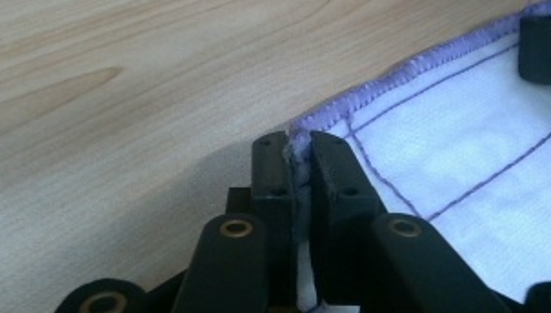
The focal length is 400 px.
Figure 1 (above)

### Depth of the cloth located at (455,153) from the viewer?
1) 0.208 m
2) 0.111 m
2

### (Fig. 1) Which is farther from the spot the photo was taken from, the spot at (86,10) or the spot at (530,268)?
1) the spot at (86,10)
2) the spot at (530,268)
1

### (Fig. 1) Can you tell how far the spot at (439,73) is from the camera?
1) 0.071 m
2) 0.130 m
2

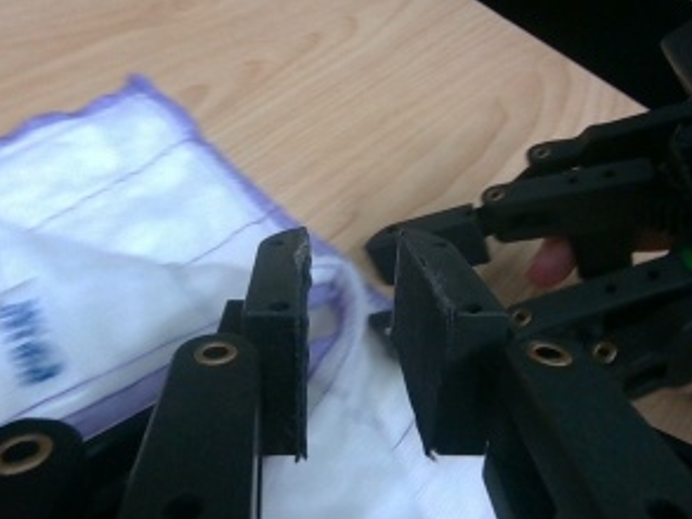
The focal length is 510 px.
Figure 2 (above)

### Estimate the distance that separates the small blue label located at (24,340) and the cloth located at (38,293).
0.015 m

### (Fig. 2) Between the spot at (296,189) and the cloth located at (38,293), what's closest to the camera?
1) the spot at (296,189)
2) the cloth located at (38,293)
2

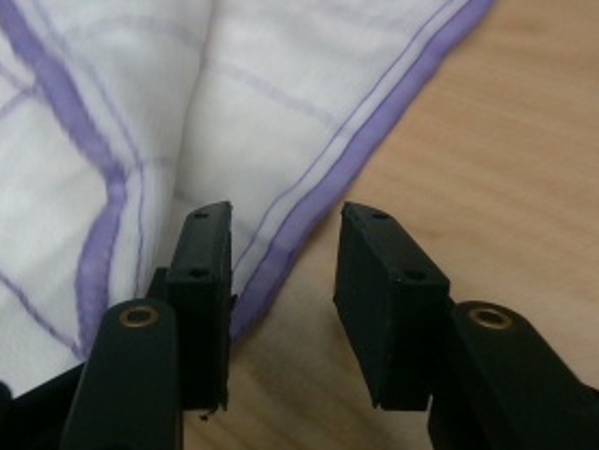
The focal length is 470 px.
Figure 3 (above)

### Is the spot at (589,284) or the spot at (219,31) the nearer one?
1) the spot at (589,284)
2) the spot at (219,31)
1

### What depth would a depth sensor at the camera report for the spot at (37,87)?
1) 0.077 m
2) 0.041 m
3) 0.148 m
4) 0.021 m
3

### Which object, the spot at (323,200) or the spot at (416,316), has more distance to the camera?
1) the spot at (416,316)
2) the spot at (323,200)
2

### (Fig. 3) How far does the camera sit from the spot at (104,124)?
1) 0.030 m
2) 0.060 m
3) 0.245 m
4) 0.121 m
4

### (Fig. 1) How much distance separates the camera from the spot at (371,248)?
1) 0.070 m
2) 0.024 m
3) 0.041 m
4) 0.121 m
1

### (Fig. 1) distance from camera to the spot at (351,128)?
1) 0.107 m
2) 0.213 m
1

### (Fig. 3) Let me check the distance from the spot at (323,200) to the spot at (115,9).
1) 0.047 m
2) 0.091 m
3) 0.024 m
2

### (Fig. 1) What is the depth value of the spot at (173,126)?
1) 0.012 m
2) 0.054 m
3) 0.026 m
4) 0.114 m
4

